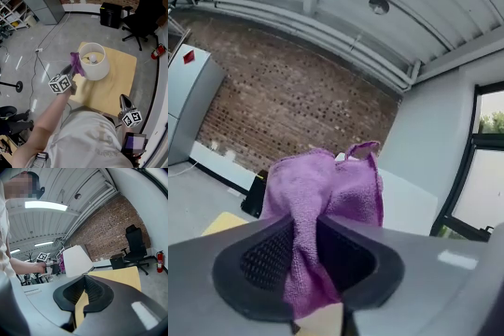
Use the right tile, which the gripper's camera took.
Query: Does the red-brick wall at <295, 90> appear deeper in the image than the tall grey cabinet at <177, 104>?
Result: Yes
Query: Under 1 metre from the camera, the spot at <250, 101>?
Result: No
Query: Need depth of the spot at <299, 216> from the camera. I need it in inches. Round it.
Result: About 4 inches.
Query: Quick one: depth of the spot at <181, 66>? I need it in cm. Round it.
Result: Somewhere near 69 centimetres.
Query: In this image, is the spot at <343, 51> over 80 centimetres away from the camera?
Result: Yes
